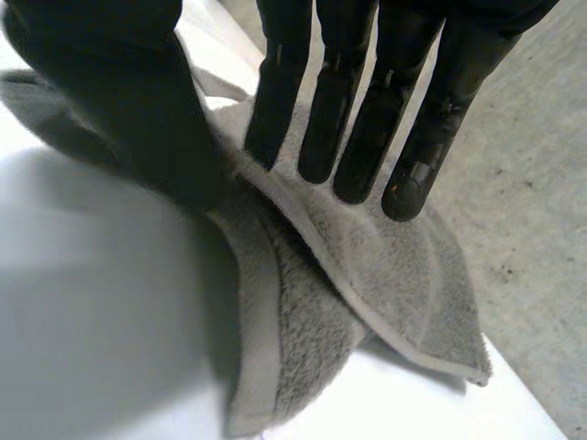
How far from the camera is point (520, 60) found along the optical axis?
485 mm

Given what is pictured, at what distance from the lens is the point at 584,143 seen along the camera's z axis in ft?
1.46

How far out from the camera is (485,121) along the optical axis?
0.50 m

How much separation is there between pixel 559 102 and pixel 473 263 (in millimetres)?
235

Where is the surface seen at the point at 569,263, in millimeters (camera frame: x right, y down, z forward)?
(348, 58, 446)

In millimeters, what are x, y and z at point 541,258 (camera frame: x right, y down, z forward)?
(324, 53, 461)

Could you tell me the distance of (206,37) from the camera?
57.6cm

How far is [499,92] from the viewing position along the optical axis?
1.627ft

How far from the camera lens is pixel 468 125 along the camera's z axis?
0.52 meters

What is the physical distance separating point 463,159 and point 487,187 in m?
0.05

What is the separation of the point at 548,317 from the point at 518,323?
34 millimetres

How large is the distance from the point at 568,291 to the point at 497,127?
0.755 feet

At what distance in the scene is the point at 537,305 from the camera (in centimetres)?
46.1

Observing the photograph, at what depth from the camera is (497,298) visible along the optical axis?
0.48 meters

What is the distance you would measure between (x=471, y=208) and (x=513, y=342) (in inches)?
7.28

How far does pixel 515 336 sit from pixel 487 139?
26.9cm

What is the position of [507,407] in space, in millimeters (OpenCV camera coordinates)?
(241, 211, 396)

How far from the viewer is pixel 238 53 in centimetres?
62.2
